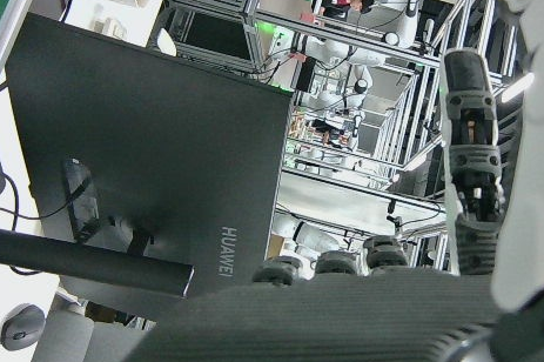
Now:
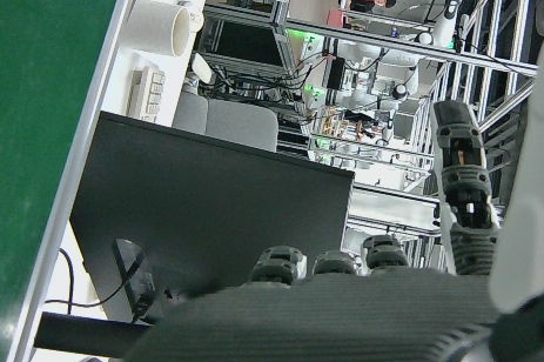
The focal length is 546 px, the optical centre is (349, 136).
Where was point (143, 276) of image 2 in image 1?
[88, 202]
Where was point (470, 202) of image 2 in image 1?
moved
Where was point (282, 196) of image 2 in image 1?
[226, 113]
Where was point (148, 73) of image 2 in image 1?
[110, 25]
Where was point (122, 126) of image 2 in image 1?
[77, 34]
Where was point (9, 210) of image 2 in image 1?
out of view
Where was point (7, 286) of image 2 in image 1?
out of view
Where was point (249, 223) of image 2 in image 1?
[193, 142]
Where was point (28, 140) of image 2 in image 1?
out of view
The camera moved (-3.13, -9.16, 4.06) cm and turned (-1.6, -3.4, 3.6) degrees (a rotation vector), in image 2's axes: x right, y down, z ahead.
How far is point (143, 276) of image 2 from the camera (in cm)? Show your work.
Match in image 1: (88, 202)
Lens distortion: small
With the camera's turn undone = (88, 202) rotated by (1.6, 3.4, -3.6) degrees = (132, 200)
Parallax in y = 200 − 276 = -76 px
Pixels from centre = 200 − 136 = 64 px
Depth = (focal length × move down − pixels from centre × move ahead) ÷ parallax = (546 × (-9.16) − 64 × 4.06) ÷ (-76) = (-5001.36 − 259.84) ÷ (-76) = -5261.2 ÷ (-76) = 69.2 cm
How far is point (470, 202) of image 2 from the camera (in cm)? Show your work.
Match in image 1: it moved, so can't triangulate
Depth by eye ≈ 22.2 cm
